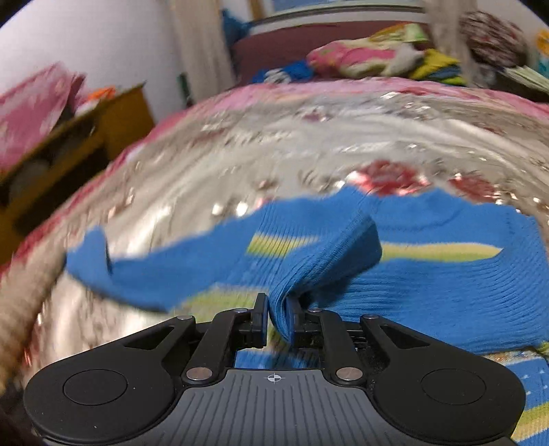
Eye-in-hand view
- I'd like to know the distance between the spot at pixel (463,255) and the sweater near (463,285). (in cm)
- 3.6 cm
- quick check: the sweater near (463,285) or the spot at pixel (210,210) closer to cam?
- the sweater near (463,285)
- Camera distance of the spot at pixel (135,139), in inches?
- 45.5 in
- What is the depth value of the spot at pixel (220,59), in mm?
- 1722 mm
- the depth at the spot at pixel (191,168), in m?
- 0.431 m
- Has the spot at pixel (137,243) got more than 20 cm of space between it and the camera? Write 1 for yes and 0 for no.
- 1
